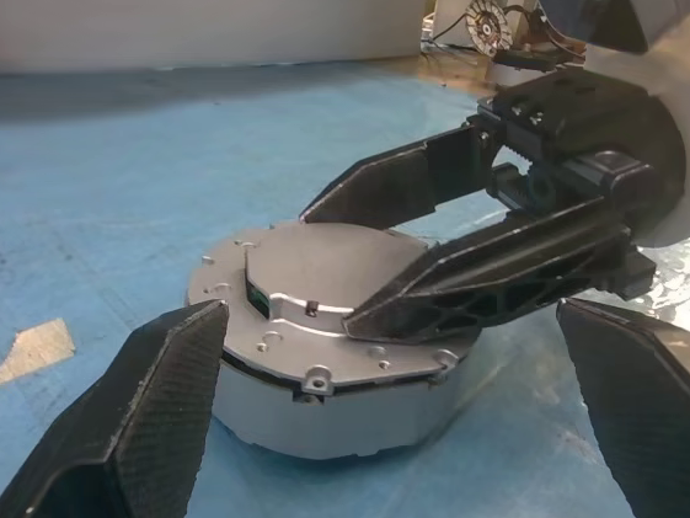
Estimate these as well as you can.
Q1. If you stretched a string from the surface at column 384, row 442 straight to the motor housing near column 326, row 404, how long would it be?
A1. approx. 2.4 centimetres

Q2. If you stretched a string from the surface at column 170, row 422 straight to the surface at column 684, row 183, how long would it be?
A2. approx. 15.6 centimetres

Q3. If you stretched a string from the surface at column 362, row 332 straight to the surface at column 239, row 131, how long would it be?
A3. approx. 32.6 centimetres

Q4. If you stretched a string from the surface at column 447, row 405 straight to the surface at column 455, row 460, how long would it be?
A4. approx. 2.0 centimetres

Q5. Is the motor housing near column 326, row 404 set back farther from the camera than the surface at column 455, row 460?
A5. no

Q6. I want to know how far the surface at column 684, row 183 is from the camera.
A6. approx. 14.6 centimetres

